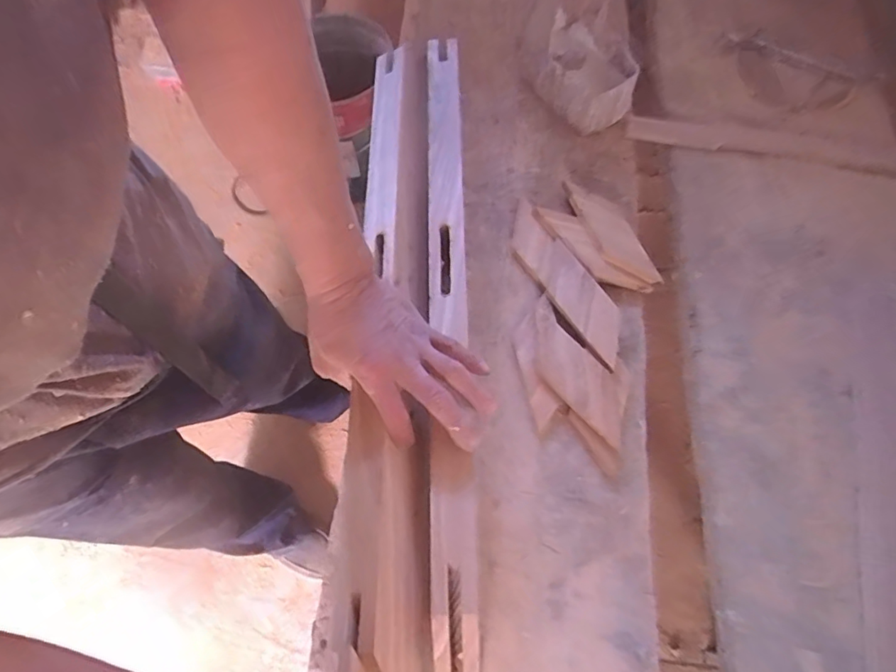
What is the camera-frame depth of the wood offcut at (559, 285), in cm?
59.3
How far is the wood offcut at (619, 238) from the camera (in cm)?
61.6
